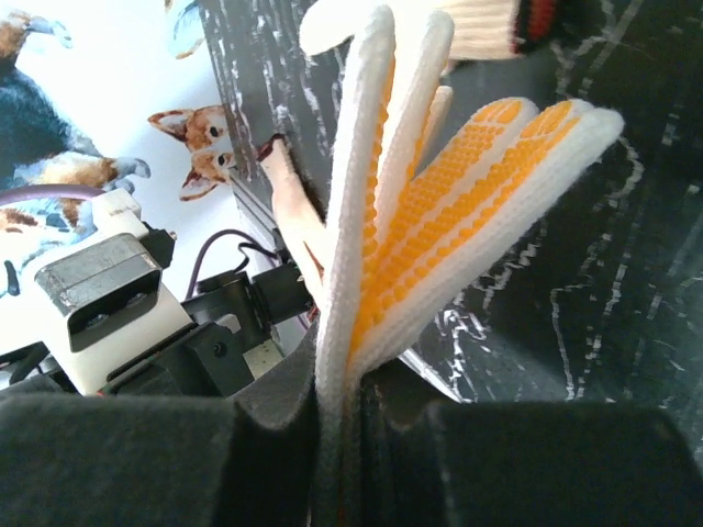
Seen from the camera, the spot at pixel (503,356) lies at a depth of 0.248 metres.
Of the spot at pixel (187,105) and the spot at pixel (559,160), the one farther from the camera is the spot at pixel (187,105).
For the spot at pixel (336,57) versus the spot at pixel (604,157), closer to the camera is the spot at pixel (604,157).
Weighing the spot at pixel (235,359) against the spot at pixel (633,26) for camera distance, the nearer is the spot at pixel (633,26).
